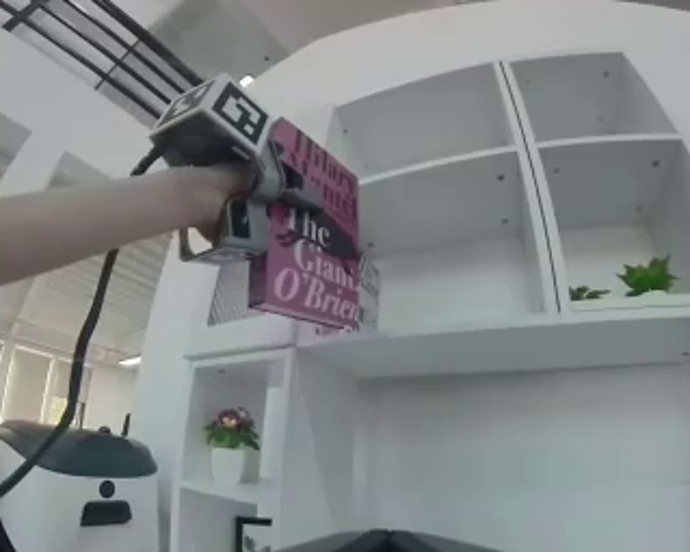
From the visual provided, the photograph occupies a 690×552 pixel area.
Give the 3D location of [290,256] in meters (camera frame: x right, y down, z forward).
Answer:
(-0.059, -0.022, 0.372)

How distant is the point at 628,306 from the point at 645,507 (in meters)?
0.39

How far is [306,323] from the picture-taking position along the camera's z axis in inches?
22.60

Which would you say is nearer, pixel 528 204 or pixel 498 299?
pixel 528 204

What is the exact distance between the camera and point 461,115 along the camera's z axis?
2.666 feet

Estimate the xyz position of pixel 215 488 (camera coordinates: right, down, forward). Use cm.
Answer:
(-24.9, 36.3, 49.2)

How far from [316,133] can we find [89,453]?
105.2 cm

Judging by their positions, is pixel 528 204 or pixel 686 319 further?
pixel 528 204

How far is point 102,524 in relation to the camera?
2.217 feet

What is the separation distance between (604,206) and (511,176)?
224 millimetres

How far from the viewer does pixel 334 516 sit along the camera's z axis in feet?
1.63

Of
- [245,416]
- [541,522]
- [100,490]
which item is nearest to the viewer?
[541,522]

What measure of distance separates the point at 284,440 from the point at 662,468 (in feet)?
2.19

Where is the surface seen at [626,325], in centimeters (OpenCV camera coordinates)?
(36.0, 4.2, 33.1)

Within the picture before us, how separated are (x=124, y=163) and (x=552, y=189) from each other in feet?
7.03

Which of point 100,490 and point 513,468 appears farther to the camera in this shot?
point 100,490

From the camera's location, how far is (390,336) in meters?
0.46

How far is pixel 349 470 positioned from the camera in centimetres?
58.3

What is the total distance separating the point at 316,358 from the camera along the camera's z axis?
576 mm

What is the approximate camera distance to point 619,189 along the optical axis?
52.0 centimetres

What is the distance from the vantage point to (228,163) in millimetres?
300

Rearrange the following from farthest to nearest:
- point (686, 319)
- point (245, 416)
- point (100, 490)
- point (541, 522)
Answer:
1. point (100, 490)
2. point (245, 416)
3. point (541, 522)
4. point (686, 319)

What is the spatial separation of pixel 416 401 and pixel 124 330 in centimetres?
456.2
